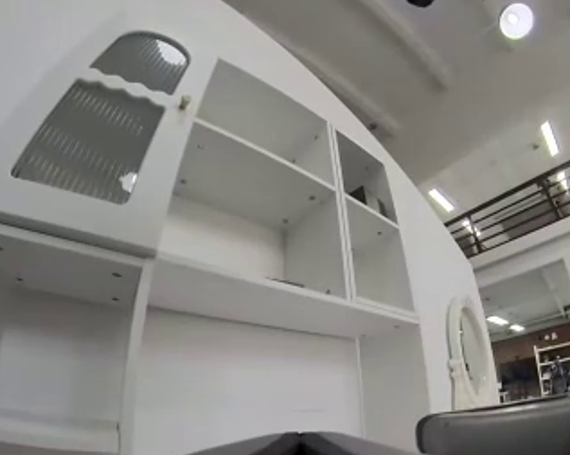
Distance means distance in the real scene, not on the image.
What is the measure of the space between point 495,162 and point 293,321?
16.454 ft

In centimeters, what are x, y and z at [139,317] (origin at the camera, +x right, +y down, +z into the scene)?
(-19.6, 11.1, 32.0)

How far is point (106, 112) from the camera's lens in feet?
1.366

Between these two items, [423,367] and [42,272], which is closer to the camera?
[42,272]

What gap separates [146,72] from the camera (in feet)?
1.657

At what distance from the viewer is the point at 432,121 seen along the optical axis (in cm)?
428.7

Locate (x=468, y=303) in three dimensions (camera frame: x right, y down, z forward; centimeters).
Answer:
(120.7, 43.5, 153.4)

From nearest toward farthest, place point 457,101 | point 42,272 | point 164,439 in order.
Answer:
point 42,272, point 164,439, point 457,101

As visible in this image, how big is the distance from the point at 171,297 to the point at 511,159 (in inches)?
207.18

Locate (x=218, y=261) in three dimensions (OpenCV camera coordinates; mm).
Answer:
(-171, 84, 685)

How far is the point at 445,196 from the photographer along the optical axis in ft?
15.122

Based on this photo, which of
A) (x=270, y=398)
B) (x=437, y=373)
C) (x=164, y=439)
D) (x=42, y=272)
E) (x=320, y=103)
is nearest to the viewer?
(x=42, y=272)

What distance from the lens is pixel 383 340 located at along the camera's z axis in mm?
741

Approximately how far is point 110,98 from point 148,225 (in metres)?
0.265

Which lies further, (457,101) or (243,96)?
(457,101)

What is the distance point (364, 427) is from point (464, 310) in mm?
1272

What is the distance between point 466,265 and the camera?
2063mm

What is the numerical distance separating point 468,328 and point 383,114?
151.61 inches

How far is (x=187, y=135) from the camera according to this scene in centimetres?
48.5

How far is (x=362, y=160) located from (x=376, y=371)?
0.725 m

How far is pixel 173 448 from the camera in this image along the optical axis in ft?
1.338

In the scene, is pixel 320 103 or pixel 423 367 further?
pixel 320 103

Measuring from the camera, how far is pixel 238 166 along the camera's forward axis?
2.121 ft
